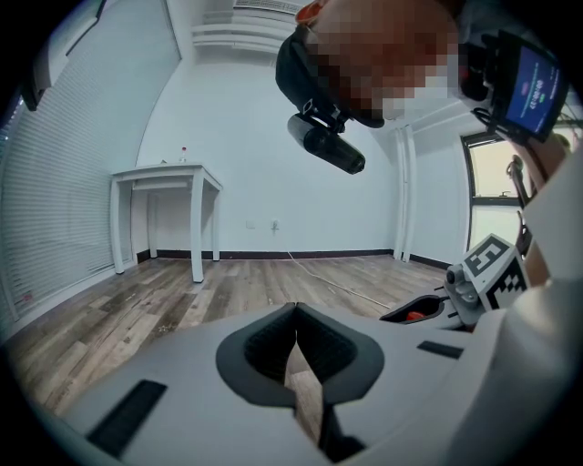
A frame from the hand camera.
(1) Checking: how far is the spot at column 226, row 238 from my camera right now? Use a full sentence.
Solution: Seen from the camera, the spot at column 226, row 238 lies at a depth of 1.32 meters.
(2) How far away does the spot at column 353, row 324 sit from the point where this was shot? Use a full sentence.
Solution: The estimated depth of the spot at column 353, row 324 from the camera is 0.07 meters.
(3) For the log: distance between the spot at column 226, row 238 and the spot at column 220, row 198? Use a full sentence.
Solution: The distance from the spot at column 226, row 238 to the spot at column 220, row 198 is 0.41 meters.
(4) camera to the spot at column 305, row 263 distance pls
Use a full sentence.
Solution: The spot at column 305, row 263 sits 1.41 meters from the camera.
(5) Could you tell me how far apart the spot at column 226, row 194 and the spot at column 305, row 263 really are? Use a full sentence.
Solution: From the spot at column 226, row 194 to the spot at column 305, row 263 it is 1.08 meters.
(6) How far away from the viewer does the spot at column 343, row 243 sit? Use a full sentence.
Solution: From where the picture was taken, the spot at column 343, row 243 is about 1.74 meters away.
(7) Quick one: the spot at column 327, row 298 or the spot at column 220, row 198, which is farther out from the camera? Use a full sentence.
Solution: Checking the spot at column 220, row 198 against the spot at column 327, row 298, the farther from the camera turns out to be the spot at column 220, row 198.
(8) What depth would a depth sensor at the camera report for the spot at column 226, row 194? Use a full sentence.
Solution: Relative to the camera, the spot at column 226, row 194 sits at a depth of 1.27 meters.
